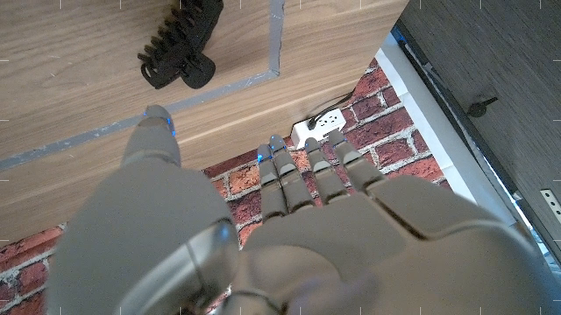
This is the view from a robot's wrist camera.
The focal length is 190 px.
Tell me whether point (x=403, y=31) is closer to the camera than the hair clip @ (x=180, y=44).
Nope
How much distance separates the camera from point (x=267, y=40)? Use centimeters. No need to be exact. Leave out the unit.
25
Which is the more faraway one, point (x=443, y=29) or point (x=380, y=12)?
point (x=443, y=29)
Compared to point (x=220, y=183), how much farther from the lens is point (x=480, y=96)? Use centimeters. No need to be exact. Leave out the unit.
67
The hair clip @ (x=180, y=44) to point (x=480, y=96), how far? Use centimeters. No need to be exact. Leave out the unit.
169
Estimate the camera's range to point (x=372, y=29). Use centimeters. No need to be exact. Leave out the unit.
32
